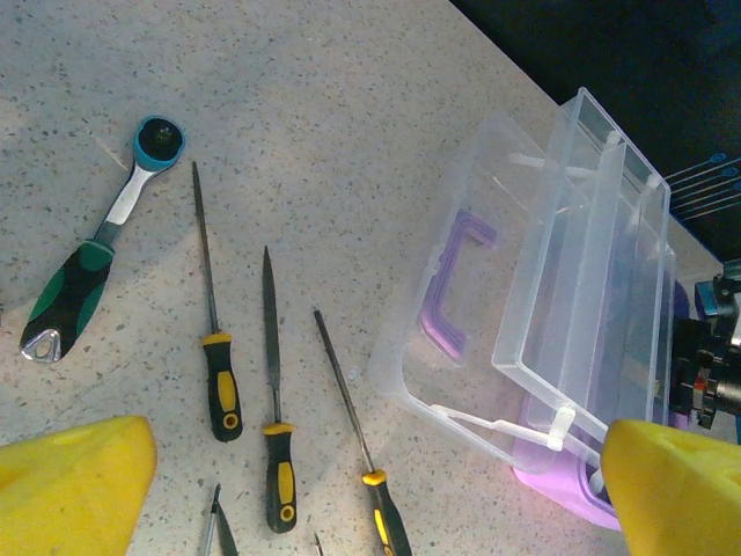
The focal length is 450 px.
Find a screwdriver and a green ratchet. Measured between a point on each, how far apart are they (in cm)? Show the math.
Screwdriver: pixel (225, 410), depth ≈ 25.2 cm
Green ratchet: pixel (65, 306), depth ≈ 21.7 cm
Gap in the image plane ≈ 9.0 cm
Depth gap = 25.2 - 21.7 = 3.5 cm
Total distance = sqrt(gap in the image plane^2 + depth gap^2) = sqrt(9.0^2 + 3.5^2) = 9.7 cm
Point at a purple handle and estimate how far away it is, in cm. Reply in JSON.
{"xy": [444, 335], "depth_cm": 37.0}
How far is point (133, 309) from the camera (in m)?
0.250
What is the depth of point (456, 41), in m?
0.478
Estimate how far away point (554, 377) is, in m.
0.267
